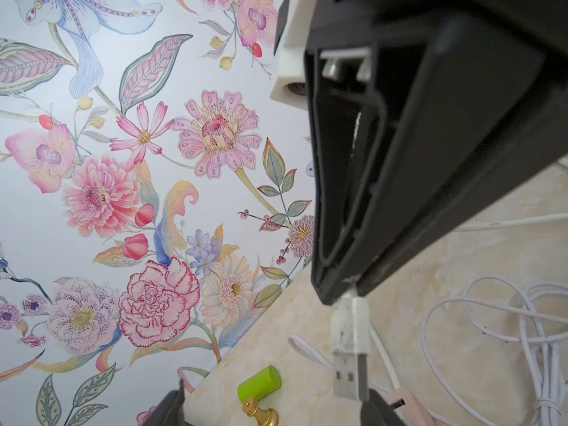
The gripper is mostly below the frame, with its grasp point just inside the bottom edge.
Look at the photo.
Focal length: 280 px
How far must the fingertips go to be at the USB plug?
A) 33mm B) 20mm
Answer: A
